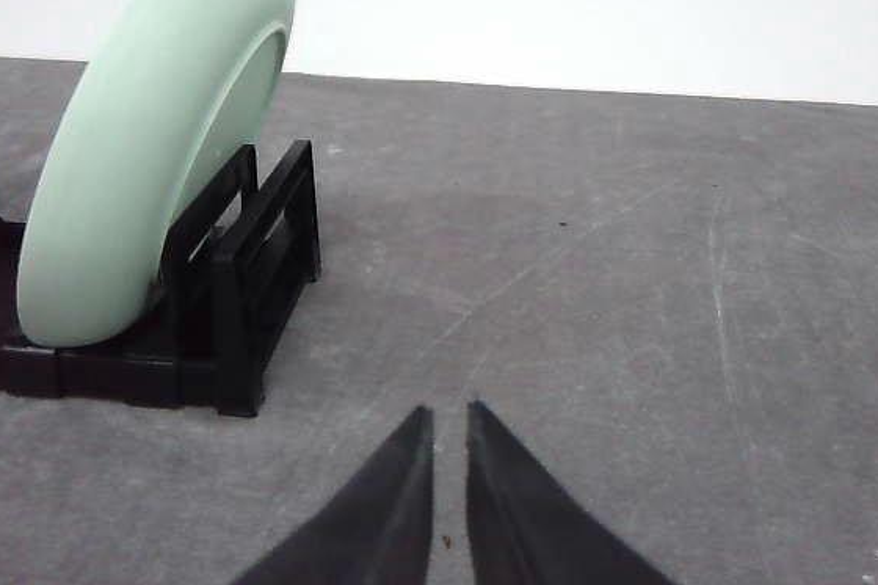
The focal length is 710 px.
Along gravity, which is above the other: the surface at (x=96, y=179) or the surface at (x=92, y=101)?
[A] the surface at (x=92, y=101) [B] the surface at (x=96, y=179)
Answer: [A]
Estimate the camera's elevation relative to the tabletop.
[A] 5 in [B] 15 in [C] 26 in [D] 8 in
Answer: [D]
